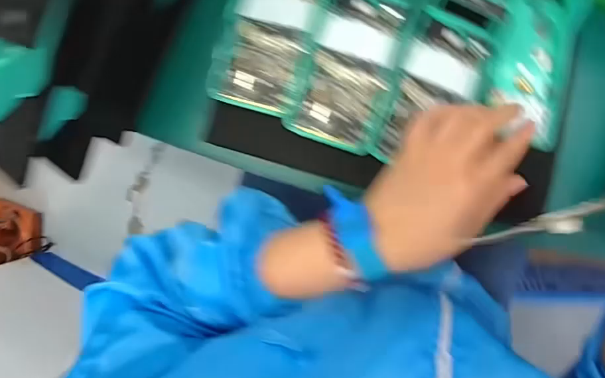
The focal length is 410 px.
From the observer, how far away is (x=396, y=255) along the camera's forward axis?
28.7 cm

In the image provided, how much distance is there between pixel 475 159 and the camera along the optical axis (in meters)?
0.273

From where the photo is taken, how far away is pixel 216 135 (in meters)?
0.385

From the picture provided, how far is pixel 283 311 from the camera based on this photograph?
313mm

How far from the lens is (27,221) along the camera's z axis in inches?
43.49

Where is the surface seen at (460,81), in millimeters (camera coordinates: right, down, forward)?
(144, -96, 342)

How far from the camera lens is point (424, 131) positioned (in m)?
0.299

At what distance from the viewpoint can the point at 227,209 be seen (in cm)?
35.2

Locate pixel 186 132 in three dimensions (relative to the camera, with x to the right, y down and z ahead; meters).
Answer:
(-0.119, -0.055, 0.402)

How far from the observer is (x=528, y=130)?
0.945 ft

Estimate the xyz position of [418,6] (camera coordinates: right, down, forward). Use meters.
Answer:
(0.097, -0.152, 0.308)

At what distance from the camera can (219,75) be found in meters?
0.349
